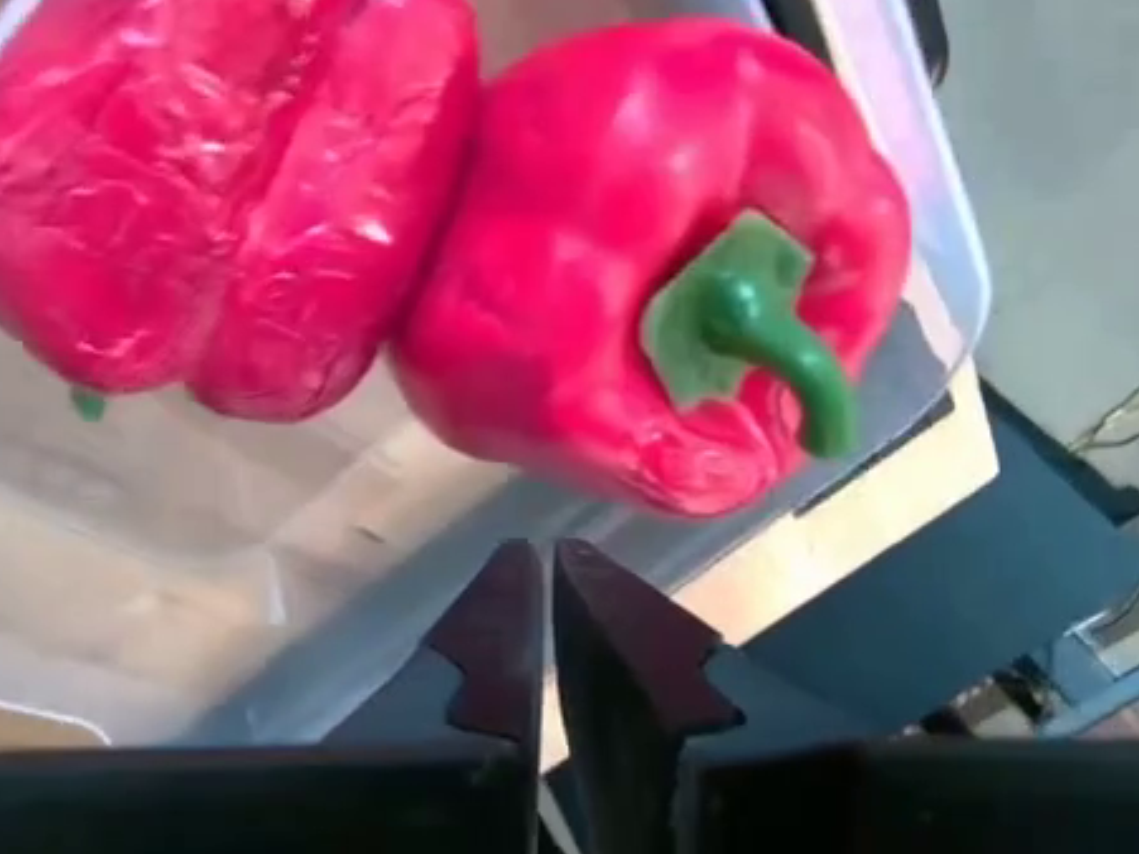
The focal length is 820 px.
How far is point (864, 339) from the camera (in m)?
0.125
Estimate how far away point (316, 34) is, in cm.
10.1
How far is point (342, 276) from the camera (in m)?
0.111
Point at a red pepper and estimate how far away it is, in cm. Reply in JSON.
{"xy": [660, 294], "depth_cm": 10.9}
